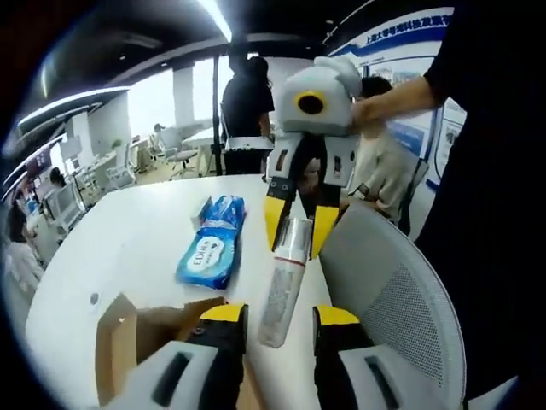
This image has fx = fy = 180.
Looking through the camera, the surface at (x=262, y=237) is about 0.468m away.
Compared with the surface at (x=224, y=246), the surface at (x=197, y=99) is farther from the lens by 2.491m.
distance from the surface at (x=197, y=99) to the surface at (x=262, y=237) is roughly 3.998m
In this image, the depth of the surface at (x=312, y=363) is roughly 0.222m.
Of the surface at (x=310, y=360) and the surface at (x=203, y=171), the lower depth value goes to the surface at (x=310, y=360).
